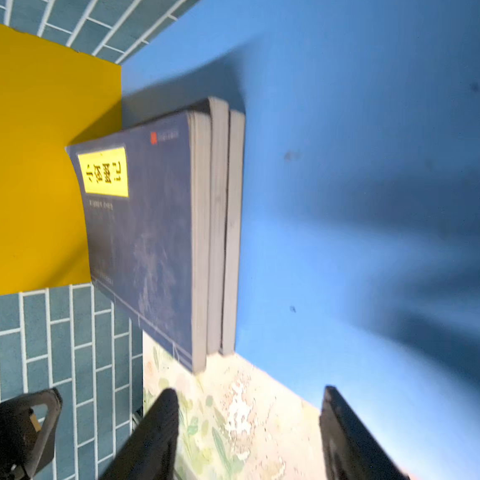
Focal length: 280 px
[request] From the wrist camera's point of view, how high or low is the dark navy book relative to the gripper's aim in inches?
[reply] Up: 1.7 inches
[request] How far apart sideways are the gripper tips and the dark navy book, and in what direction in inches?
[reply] Left: 2.5 inches
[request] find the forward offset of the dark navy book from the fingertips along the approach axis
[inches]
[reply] Approximately 4.3 inches
